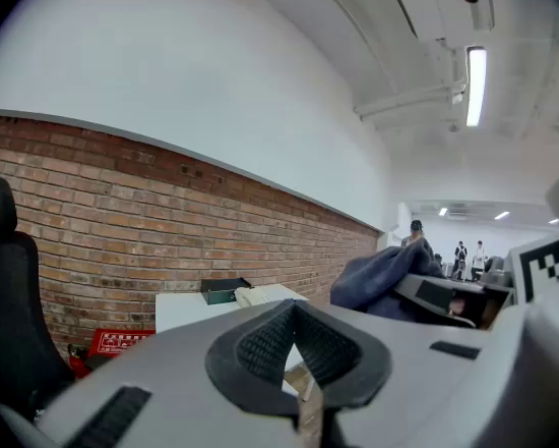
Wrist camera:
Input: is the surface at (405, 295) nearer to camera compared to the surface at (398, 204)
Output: Yes.
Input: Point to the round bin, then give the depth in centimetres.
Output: No round bin in this image.
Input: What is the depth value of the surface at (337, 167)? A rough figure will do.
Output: About 132 cm.
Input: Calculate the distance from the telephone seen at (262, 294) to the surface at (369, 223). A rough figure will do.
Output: About 183 cm.
